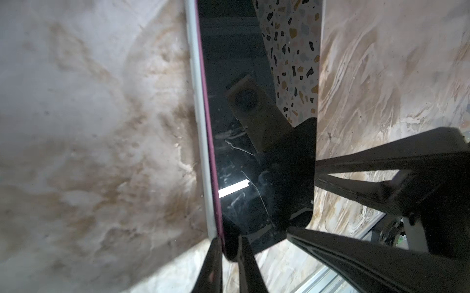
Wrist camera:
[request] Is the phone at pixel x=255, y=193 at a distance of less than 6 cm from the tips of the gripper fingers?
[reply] Yep.
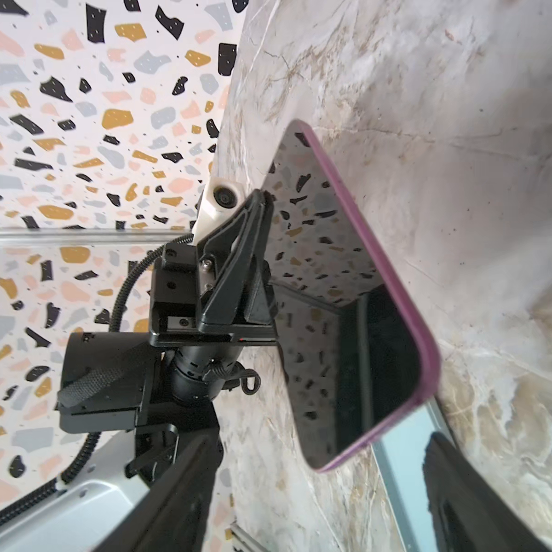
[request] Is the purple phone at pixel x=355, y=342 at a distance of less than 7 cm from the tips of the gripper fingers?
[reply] Yep.
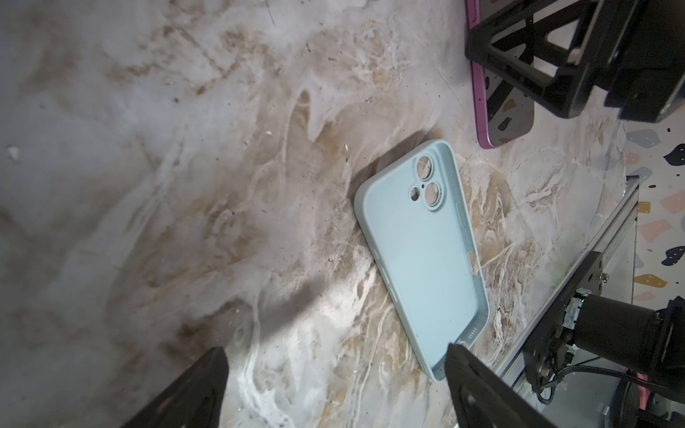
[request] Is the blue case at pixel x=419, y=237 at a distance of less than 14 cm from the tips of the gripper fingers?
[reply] Yep.
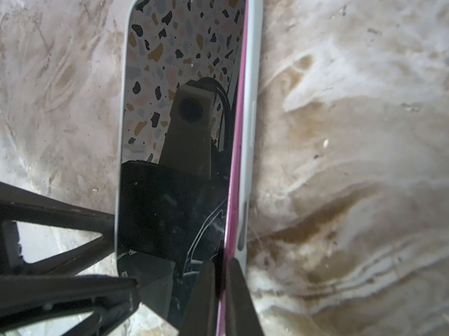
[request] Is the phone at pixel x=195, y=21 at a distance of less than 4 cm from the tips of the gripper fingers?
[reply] Nope.
